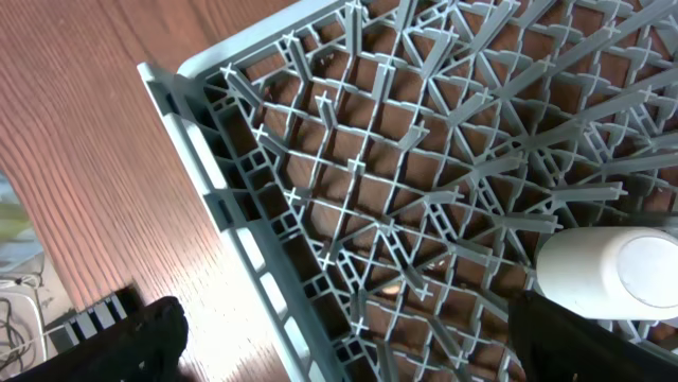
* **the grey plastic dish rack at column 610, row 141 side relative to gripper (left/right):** Right.
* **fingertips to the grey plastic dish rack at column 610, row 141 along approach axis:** 23.5 cm.
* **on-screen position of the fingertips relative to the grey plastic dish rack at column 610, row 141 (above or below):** Below.
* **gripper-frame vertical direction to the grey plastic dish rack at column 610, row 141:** Down.
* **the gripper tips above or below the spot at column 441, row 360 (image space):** Above.
